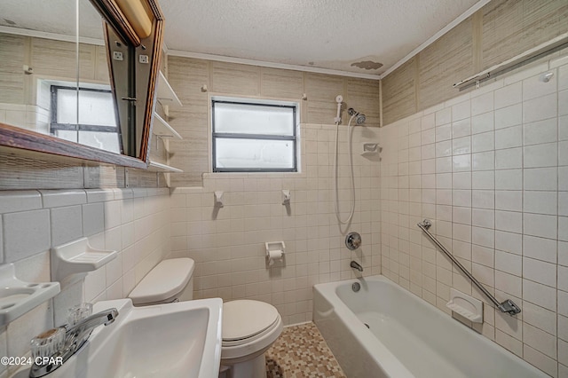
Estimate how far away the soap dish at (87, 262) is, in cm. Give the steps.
Endpoints: (51, 279), (117, 251)
True span ≈ 21.2 cm
Span in the image = √((117 − 51)² + (279 − 251)²) = 72 px
Focal length ≈ 200 px
Distance from the camera = focal length × true span ÷ span in the image = 200 × 21.2 ÷ 72 = 58.9 cm
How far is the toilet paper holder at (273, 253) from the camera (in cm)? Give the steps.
Endpoints: (272, 241), (272, 266)
True span ≈ 22.3 cm
Span in the image = 266 − 241 = 25 px
Distance from the camera = focal length × true span ÷ span in the image = 200 × 22.3 ÷ 25 = 178.4 cm
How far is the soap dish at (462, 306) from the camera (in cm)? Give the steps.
Endpoints: (446, 303), (483, 319)
True span ≈ 26.4 cm
Span in the image = √((483 − 446)² + (319 − 303)²) = 40 px
Distance from the camera = focal length × true span ÷ span in the image = 200 × 26.4 ÷ 40 = 132.0 cm
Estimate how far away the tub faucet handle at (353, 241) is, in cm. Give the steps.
Endpoints: (353, 231), (353, 250)
True span ≈ 18.8 cm
Span in the image = 250 − 231 = 19 px
Distance from the camera = focal length × true span ÷ span in the image = 200 × 18.8 ÷ 19 = 197.9 cm
